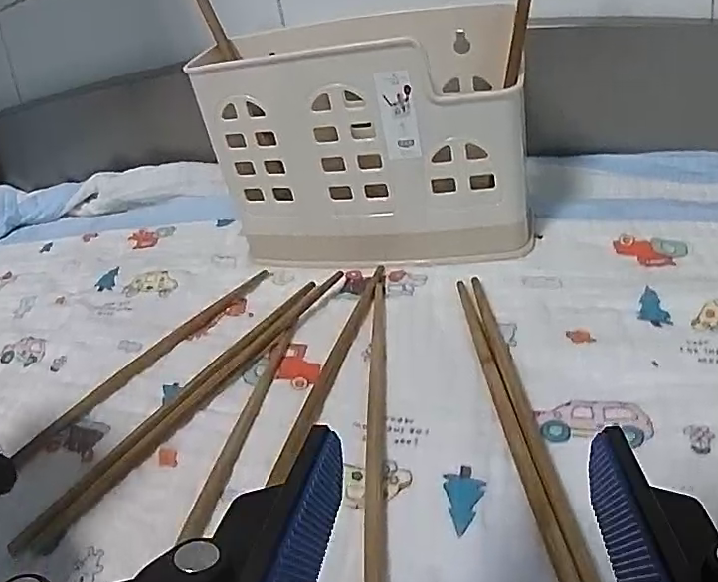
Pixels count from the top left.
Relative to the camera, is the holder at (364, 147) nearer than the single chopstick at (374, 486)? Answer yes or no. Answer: no
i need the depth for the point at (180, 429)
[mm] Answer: 308 millimetres
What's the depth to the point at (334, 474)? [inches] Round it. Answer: 5 inches
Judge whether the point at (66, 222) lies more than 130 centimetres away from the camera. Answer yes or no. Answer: no
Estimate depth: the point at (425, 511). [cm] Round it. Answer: 24 centimetres
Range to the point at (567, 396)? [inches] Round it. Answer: 11 inches
